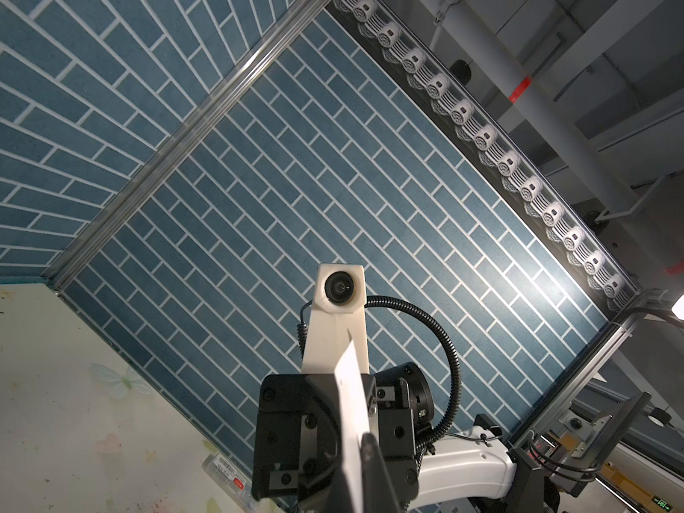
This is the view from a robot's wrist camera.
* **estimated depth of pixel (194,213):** 69.2 centimeters
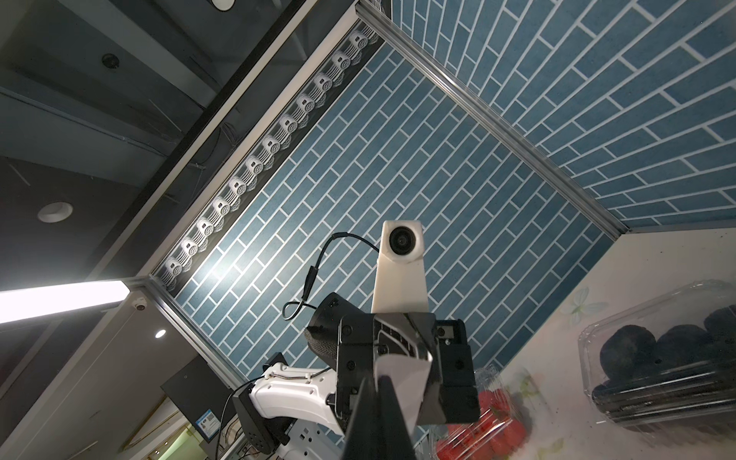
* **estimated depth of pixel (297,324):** 76.8 centimeters
